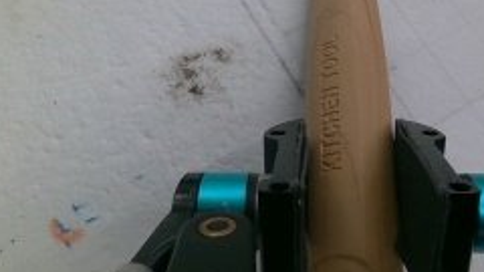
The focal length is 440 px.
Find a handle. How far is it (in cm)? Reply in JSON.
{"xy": [349, 146], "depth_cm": 9.3}
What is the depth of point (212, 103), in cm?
12.8
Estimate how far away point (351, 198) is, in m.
0.088
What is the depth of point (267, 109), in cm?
13.0
